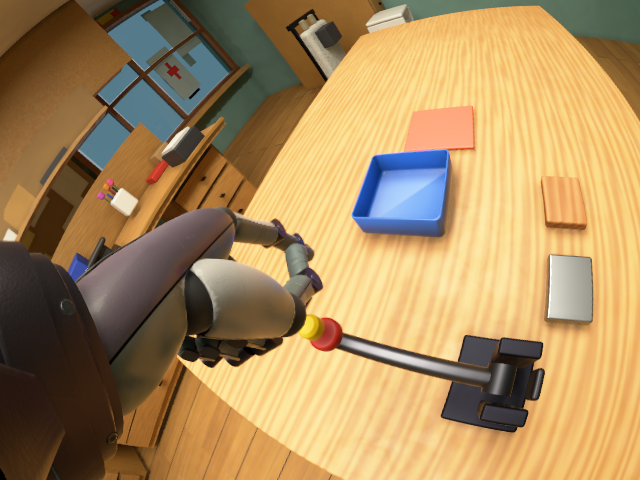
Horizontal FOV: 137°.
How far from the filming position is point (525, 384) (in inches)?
8.33

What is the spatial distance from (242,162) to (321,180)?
2.59 meters

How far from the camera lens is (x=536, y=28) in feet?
1.67

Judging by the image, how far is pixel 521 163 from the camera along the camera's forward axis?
0.36 m

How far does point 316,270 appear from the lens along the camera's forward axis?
0.48 meters

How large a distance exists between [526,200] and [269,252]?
508 millimetres

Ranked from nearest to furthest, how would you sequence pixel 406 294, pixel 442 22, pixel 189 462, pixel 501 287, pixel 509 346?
pixel 509 346, pixel 501 287, pixel 406 294, pixel 442 22, pixel 189 462

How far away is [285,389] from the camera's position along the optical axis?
0.38 metres

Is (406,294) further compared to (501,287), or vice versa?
(406,294)

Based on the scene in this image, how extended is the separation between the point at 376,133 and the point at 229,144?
3500 mm

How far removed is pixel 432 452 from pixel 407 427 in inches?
1.92

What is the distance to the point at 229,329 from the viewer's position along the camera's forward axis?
0.275 ft

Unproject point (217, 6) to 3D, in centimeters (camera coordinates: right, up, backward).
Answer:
(-144.7, 329.6, -255.2)

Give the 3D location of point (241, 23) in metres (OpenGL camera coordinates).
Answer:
(-1.108, 3.055, -2.788)

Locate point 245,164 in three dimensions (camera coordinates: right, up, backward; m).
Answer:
(-0.835, 0.846, -2.837)

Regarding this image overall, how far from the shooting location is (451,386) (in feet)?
0.86

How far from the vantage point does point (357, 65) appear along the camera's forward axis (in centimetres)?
92.3

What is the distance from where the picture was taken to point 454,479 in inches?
7.74

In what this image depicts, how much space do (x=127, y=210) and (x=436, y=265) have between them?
6.441 feet

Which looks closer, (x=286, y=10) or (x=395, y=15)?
(x=395, y=15)

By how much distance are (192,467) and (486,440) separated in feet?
6.12

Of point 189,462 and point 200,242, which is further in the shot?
point 189,462

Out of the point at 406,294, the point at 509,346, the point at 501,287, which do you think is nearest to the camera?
the point at 509,346
